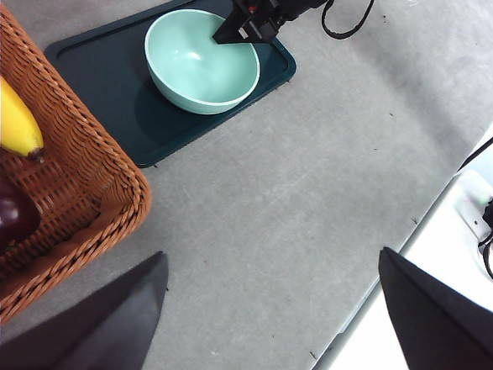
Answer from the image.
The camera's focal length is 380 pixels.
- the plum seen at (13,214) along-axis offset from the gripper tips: 5.9 inches
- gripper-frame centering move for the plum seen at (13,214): 7.7 inches to the left, then 2.4 inches down
